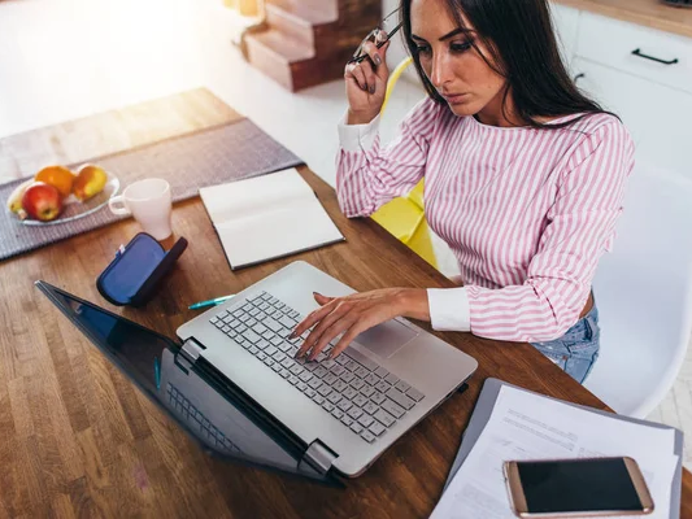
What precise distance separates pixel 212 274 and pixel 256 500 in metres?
0.49

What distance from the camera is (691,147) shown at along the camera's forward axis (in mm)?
1949

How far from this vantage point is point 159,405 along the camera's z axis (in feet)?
2.12

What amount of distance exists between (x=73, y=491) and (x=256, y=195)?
72cm

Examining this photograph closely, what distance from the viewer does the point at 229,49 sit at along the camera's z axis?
4995mm

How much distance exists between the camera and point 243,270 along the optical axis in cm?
112

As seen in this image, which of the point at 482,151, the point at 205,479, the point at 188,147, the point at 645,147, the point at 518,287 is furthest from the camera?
the point at 645,147

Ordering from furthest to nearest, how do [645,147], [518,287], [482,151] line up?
[645,147]
[482,151]
[518,287]

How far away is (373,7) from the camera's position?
4.06m

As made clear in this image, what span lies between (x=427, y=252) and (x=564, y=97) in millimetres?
650

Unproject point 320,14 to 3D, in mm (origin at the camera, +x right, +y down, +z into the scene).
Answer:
(-178, -1682, 4101)

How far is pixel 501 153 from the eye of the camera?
110cm

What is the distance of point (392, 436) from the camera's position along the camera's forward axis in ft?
2.47

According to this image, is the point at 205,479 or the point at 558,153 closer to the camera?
the point at 205,479

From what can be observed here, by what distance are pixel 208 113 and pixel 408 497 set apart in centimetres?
132

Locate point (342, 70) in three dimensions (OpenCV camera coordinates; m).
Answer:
(-0.03, -1.33, 4.19)

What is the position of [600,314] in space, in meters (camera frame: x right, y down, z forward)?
(0.54, 0.12, 1.26)

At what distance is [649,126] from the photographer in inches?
81.6

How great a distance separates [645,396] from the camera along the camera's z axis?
1.10m

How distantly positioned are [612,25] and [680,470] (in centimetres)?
190

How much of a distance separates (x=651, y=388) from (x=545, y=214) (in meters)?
0.39

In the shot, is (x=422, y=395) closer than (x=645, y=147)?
Yes

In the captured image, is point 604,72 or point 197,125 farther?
point 604,72
